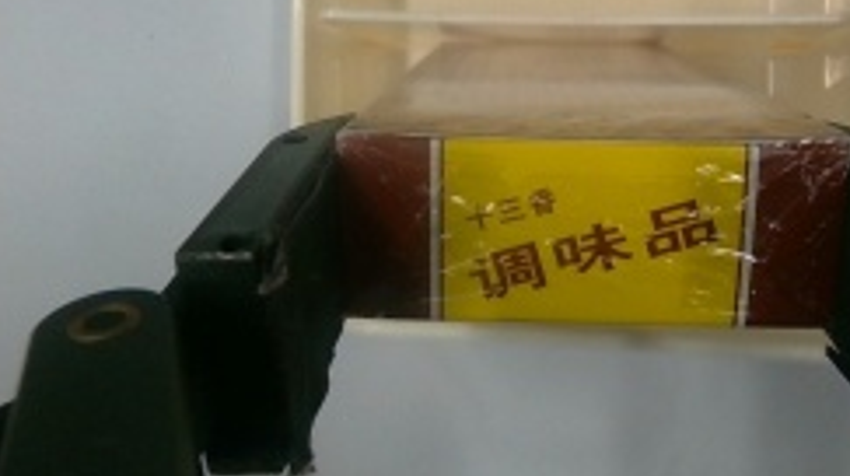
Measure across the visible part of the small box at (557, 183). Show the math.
Actual size ≈ 5.6 cm
Opposite edges: (344, 183), (844, 183)
Size in the image = 844 - 344 = 500 px
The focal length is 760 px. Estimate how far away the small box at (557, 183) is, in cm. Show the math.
Distance = focal length × actual size / size in the image = 760 × 5.6 / 500 = 8.5 cm
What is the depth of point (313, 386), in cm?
7.9
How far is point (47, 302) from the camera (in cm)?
25.2
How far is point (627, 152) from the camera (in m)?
0.083
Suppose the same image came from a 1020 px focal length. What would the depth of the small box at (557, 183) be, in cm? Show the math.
Distance = focal length × actual size / size in the image = 1020 × 5.6 / 500 = 11.4 cm
